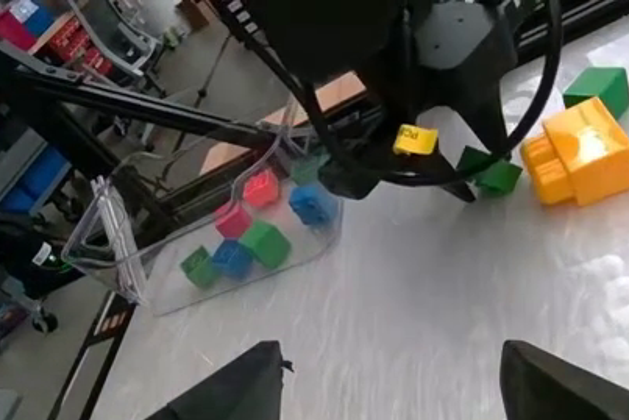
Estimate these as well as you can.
Lowering the maximum range of a depth filter until one of the cube located at [266, 242] or the yellow block located at [581, 163] is dropped, which goes first?
=> The cube
Which way in the image should the yellow block located at [581, 163] be dragged so it ends up nearer the cube located at [266, 242], left or right?
=> Left
Which way should the gripper move sideways to back away from the red block located at [234, 220], left or right, from the camera's view?
=> Right
If you ran a tape measure from the lens to each object, which of the yellow block located at [581, 163] or the cube located at [266, 242] would give the larger reading?
=> The cube
In a 180-degree rotated copy of this photo, is the gripper to the right of the yellow block located at [581, 163]?
=> Yes
